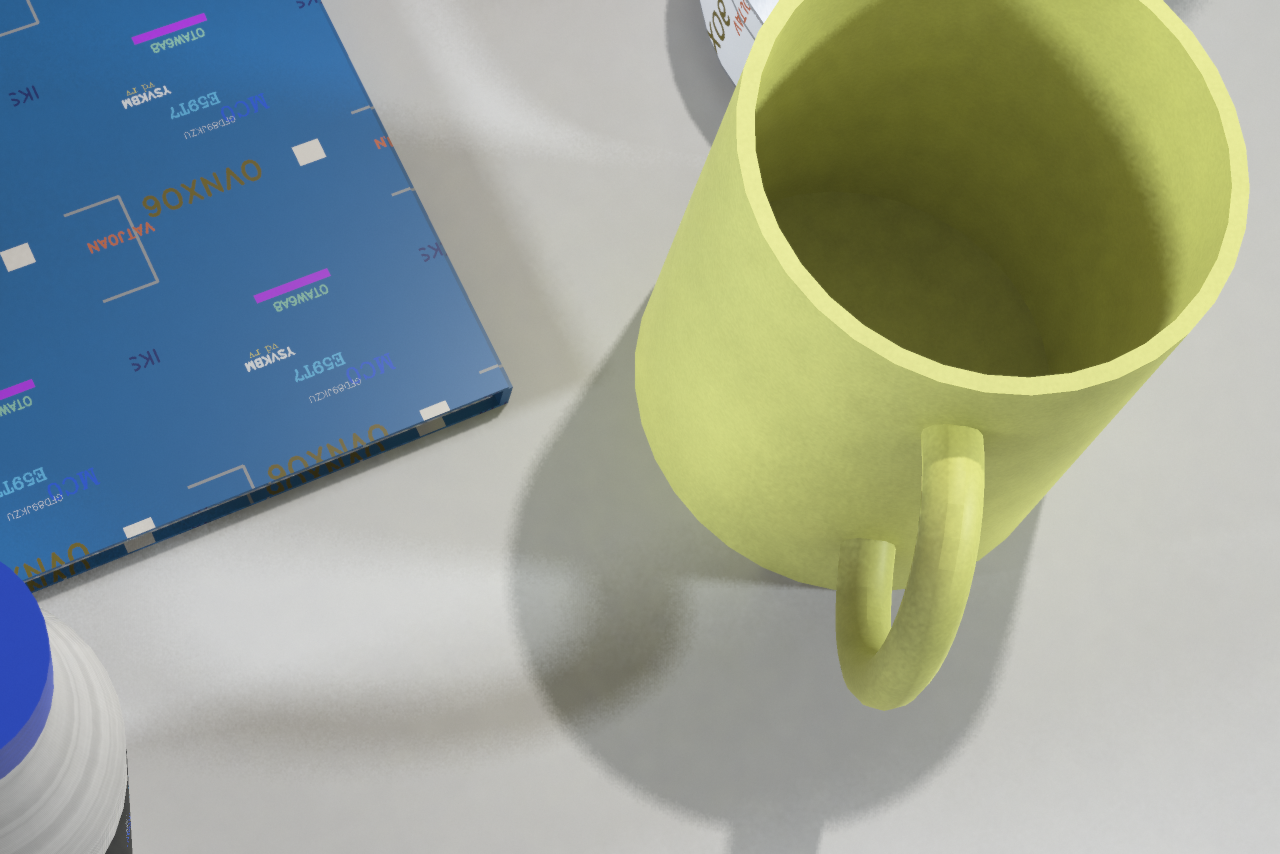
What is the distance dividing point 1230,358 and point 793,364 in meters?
0.141

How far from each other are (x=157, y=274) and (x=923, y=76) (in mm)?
146

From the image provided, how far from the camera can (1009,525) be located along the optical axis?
19.72 inches

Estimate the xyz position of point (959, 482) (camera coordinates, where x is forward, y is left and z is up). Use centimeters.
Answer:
(42.8, -5.0, -0.9)

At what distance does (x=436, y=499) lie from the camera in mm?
507

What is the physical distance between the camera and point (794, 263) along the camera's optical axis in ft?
1.386

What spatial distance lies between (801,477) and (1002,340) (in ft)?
0.263

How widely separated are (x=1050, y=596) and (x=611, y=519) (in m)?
0.086

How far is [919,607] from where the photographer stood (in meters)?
0.430

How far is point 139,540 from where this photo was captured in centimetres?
49.4

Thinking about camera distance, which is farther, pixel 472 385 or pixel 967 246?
pixel 967 246

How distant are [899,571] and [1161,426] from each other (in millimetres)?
70

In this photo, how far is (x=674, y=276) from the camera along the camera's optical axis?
0.482 metres

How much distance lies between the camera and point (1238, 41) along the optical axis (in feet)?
1.877

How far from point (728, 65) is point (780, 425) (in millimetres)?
109

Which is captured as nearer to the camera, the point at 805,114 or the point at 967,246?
the point at 805,114

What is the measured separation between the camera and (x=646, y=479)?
0.515m

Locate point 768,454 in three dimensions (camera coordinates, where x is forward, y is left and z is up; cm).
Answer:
(47.1, -2.2, -0.5)

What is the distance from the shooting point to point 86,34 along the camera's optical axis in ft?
1.704

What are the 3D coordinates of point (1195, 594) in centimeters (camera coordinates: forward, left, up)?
(52.5, -10.7, -3.2)
